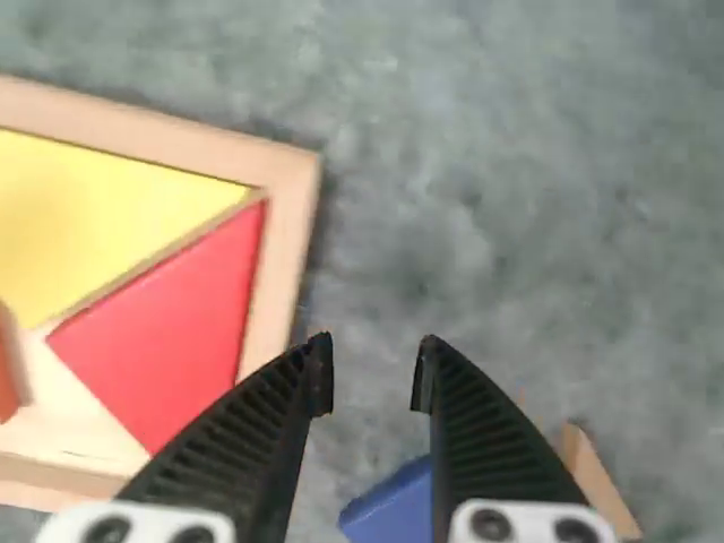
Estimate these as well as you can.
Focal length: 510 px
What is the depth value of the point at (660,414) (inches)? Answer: From the viewpoint of this photo, the point at (660,414) is 5.9 inches away.
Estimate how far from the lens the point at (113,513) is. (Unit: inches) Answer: As far as I can tell, the point at (113,513) is 2.9 inches from the camera.
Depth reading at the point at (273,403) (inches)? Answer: In this image, the depth of the point at (273,403) is roughly 3.9 inches.
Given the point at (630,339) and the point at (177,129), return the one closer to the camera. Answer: Of the point at (630,339) and the point at (177,129), the one in front from the camera's view is the point at (177,129).
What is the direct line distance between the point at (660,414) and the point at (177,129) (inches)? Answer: The estimated distance from the point at (177,129) to the point at (660,414) is 6.0 inches.
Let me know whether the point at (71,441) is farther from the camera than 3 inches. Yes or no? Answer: yes
